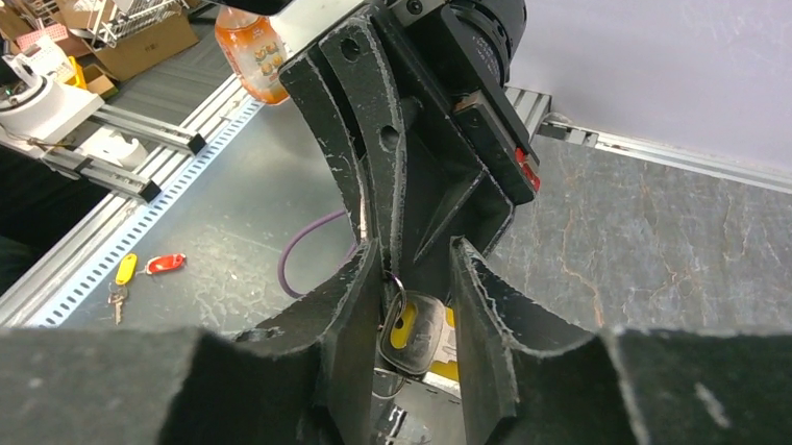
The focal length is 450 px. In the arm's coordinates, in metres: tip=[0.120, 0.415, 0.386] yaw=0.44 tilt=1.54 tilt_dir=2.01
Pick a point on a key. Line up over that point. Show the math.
Key: at (403, 326)
Going straight down, the gripper lands at: (419, 263)
Gap right in the image ≈ -0.005 m
Gap up in the image ≈ -0.021 m
Image right, in the arm's axes = (cos(yaw), sin(yaw)) = (cos(0.44), sin(0.44)) = (0.905, 0.426)
Image up, in the arm's axes = (-sin(yaw), cos(yaw)) = (-0.426, 0.905)
Move = gap right × image right + gap up × image up = -0.005 × (0.905, 0.426) + (-0.021) × (-0.426, 0.905) = (0.004, -0.021) m
New position = tip + move = (0.120, 0.415) + (0.004, -0.021) = (0.124, 0.394) m
Distance to move = √(0.004² + (-0.021)²) = 0.021 m
Lined up before moving (within 0.02 m)? 0.021 ≥ 0.02, so no
